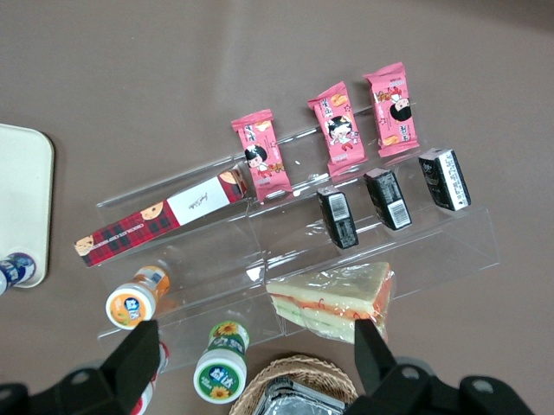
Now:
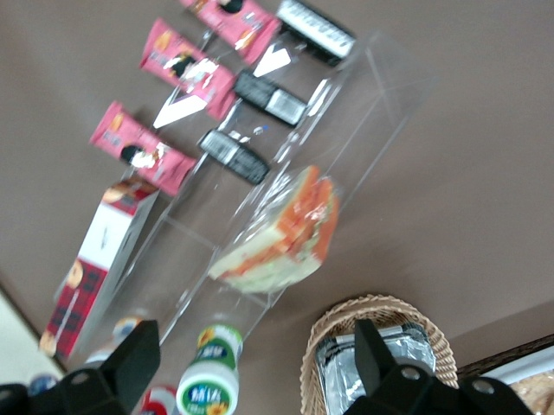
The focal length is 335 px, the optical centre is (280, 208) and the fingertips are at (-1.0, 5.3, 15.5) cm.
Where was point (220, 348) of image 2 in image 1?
[241, 347]
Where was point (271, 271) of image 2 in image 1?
[334, 323]
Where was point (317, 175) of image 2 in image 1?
[388, 272]
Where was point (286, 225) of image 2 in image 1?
[375, 305]
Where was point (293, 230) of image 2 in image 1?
[376, 311]
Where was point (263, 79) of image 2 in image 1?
[397, 187]
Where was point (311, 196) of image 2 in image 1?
[384, 288]
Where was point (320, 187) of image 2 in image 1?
[387, 283]
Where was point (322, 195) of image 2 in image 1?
[387, 290]
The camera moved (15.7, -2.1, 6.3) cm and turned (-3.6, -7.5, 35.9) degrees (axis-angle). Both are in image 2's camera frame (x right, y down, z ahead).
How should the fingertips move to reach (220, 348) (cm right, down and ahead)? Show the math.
In image 1: (241, 347)
Lens distortion: small
With the camera's turn undone = (241, 347) rotated by (3.6, 7.5, -35.9) degrees = (364, 309)
Shift in x = 364 - 220 = 144 px
Pixels from centre = 364 - 280 = 84 px
Depth = (focal length × move right - pixels from centre × move ahead) / shift = (335 × 15.7 - 84 × 6.3) / 144 = (5259.5 - 529.2) / 144 = 4730.3 / 144 = 32.8 cm
Right of the camera ≈ -6.0 cm
Down from the camera ≈ 13.9 cm
From the fingertips = (right, down, depth) - fingertips = (-6.0, 13.9, 32.8) - (-1.0, 5.3, 15.5) = (-5.0, 8.6, 17.3) cm
If I closed now, would that point be between the fingertips? no
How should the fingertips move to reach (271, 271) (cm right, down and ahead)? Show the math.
In image 1: (334, 323)
Lens distortion: small
With the camera's turn undone = (334, 323) rotated by (3.6, 7.5, -35.9) degrees = (429, 238)
Shift in x = 429 - 271 = 158 px
Pixels from centre = 429 - 280 = 149 px
Depth = (focal length × move right - pixels from centre × move ahead) / shift = (335 × 15.7 - 149 × 6.3) / 158 = (5259.5 - 938.7) / 158 = 4320.8 / 158 = 27.3 cm
Right of the camera = (x - centre x) × depth / focal length = (271 - 280) × 27.3 / 335 = -0.7 cm
Down from the camera = (y - centre y) × depth / focal length = (271 - 208) × 27.3 / 335 = 5.1 cm
From the fingertips = (right, down, depth) - fingertips = (-0.7, 5.1, 27.3) - (-1.0, 5.3, 15.5) = (0.3, -0.2, 11.8) cm
If I closed now, would that point be between the fingertips? no
